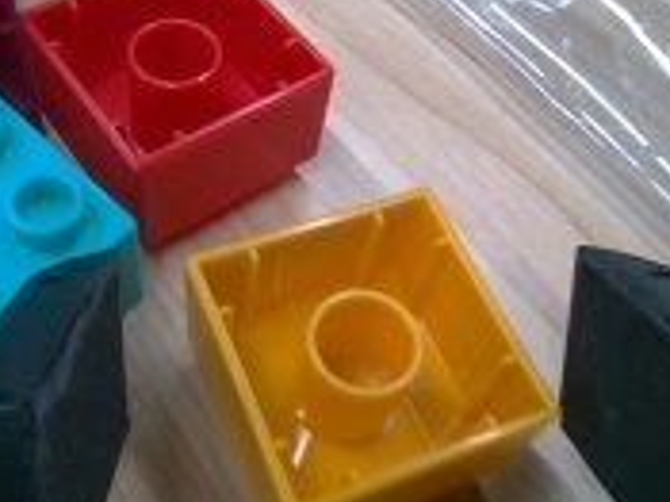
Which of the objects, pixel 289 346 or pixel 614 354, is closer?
pixel 614 354

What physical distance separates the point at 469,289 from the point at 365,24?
7.0 cm

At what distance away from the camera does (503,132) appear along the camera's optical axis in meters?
0.141

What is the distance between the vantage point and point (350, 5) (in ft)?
0.499

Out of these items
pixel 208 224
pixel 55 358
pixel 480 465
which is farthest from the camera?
pixel 208 224

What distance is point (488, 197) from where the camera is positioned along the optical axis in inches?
5.26

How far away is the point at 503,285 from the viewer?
0.126m

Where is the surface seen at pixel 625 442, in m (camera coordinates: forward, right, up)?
(0.082, 0.028, -0.018)

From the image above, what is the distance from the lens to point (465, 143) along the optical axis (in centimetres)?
13.9

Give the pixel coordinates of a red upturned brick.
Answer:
(174, 78)

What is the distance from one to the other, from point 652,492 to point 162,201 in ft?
0.219

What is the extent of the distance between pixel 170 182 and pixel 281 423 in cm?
3.4

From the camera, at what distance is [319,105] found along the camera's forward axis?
11.7cm

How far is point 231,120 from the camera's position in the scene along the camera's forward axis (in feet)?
0.349

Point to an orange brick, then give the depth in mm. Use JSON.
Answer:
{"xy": [361, 365], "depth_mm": 103}

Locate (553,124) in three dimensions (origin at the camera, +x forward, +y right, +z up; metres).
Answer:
(0.144, 0.037, 0.021)

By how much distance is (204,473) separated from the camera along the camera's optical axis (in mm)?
105

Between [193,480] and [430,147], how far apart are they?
0.066 meters

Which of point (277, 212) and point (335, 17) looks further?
point (335, 17)
